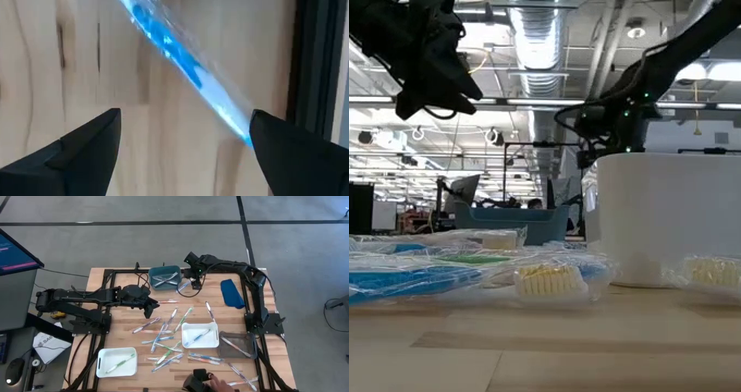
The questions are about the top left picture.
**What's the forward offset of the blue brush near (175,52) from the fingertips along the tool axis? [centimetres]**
5.4cm

